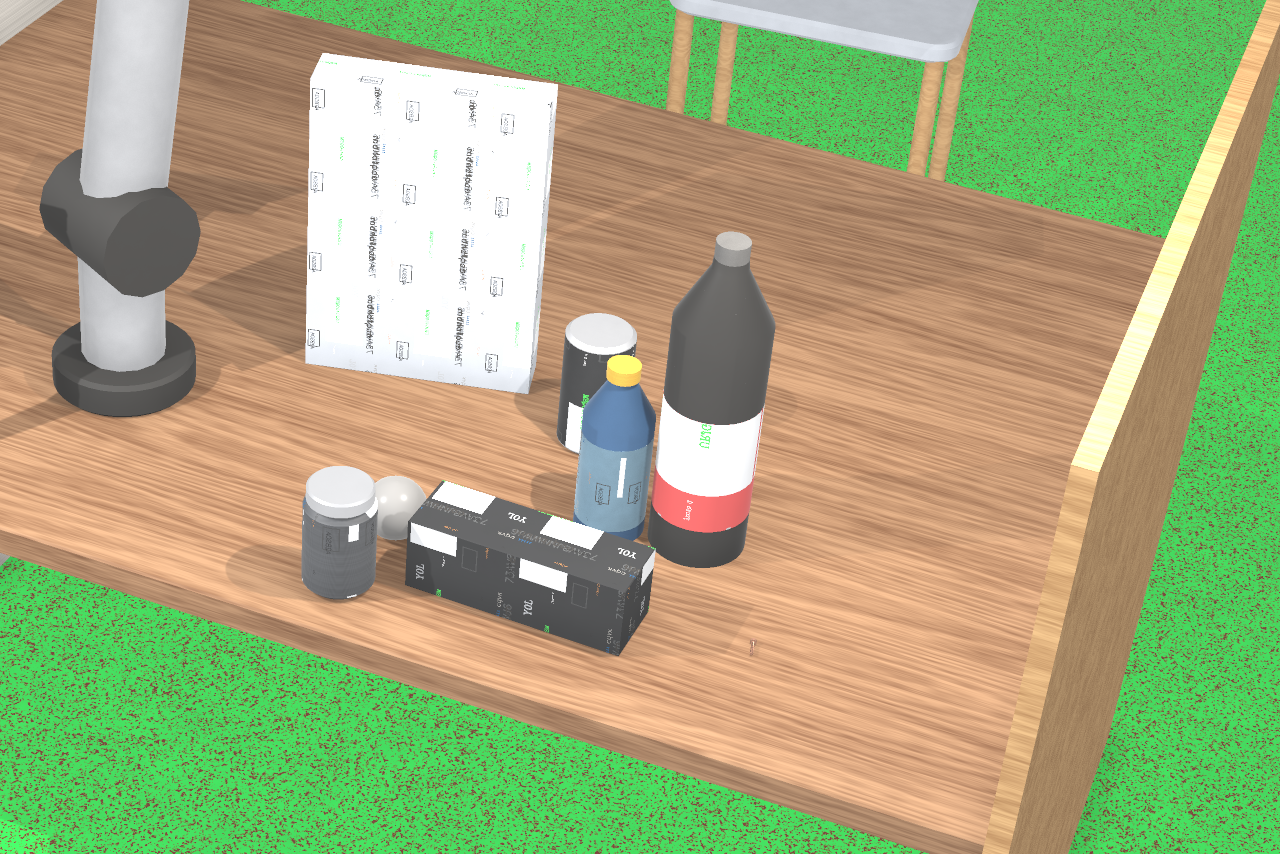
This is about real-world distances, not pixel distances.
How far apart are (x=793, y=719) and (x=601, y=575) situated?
0.651 ft

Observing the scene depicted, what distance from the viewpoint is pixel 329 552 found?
215.5cm

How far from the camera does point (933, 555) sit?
2.317 metres

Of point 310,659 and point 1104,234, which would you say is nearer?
point 1104,234

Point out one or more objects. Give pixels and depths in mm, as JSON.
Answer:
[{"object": "ball", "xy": [397, 505], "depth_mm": 2229}, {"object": "bottle", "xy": [712, 412], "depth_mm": 2176}]

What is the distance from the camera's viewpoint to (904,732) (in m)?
2.116

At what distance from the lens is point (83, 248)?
229.1 centimetres

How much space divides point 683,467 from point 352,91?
45.6 cm

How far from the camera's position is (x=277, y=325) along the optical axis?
2528 mm

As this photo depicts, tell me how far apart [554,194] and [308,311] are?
0.433m

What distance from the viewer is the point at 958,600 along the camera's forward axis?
226.7cm

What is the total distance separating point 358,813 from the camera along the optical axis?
9.826 ft

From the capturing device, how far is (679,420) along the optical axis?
2.194 metres

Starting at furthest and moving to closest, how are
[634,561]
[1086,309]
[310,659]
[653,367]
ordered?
[310,659] → [1086,309] → [653,367] → [634,561]

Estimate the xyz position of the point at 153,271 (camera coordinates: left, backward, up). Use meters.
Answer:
(0.438, -2.313, 0.140)

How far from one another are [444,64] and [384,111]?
71.4cm

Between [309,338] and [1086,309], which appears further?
[1086,309]

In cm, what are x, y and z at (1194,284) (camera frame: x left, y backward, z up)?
(-49.0, -226.8, 12.6)
